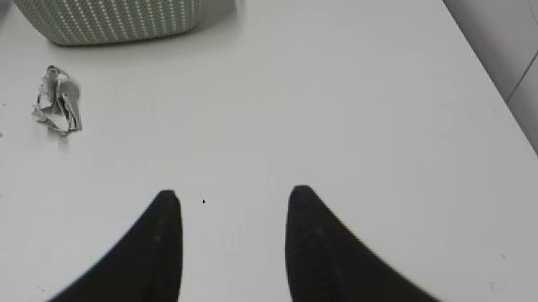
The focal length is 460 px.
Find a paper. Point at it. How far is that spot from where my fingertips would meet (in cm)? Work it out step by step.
Where the fingertips would meet: pixel (234, 225), depth ≈ 12.1 cm
Paper: pixel (55, 108), depth ≈ 43.5 cm
Ahead = object depth − fingertip depth = 43.5 − 12.1 = 31.4 cm
Right of the fingertips ≈ -17.1 cm
Down from the fingertips ≈ -4.4 cm
Total distance = √(ahead² + right² + down²) = √(31.4² + (-17.1)² + (-4.4)²) = 36.0 cm
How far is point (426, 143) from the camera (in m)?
0.39
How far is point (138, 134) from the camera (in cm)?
41.8
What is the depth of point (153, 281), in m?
0.09
